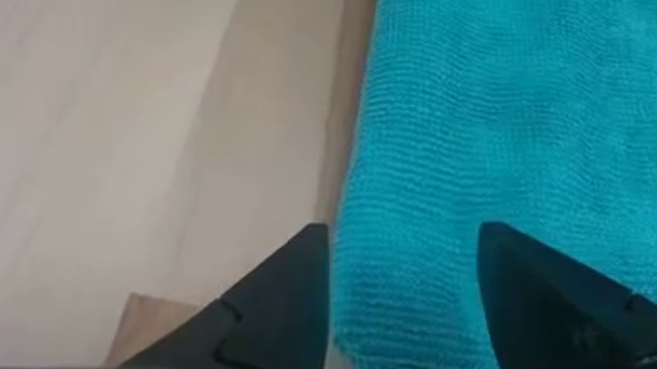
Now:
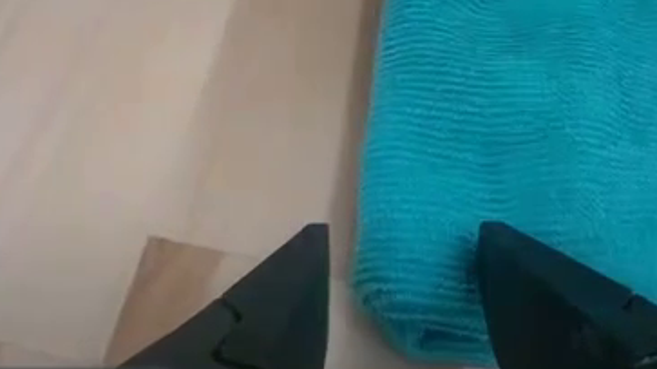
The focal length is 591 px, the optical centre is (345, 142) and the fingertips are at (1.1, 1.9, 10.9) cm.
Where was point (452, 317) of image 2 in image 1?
[419, 360]
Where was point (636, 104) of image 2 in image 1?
[597, 174]
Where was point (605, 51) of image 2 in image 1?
[572, 124]
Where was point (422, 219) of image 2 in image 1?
[395, 267]
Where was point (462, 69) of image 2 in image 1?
[440, 132]
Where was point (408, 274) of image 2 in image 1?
[379, 318]
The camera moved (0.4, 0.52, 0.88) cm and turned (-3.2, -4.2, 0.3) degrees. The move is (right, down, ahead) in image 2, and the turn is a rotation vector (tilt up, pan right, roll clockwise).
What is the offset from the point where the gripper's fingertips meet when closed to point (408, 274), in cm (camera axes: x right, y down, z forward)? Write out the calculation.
In image 1: (379, 318)
Lens distortion: small
With the camera's turn undone = (379, 318) rotated by (3.2, 4.2, -0.3) degrees = (423, 283)
Shift in x = 423 - 408 = 15 px
Pixels from centre = 423 - 345 = 78 px
Depth = (focal length · move right - pixels from centre · move ahead) / shift = (591 · 0.4 - 78 · 0.88) / 15 = (236.4 - 68.64) / 15 = 167.76 / 15 = 11.2 cm
Right of the camera = (x - centre x) · depth / focal length = (408 - 345) · 11.2 / 591 = 1.2 cm
Down from the camera = (y - centre y) · depth / focal length = (274 - 142) · 11.2 / 591 = 2.5 cm
Offset = (right, down, depth) - fingertips = (1.2, 2.5, 11.2) - (1.1, 1.9, 10.9) = (0.1, 0.6, 0.3) cm
Between the fingers? yes
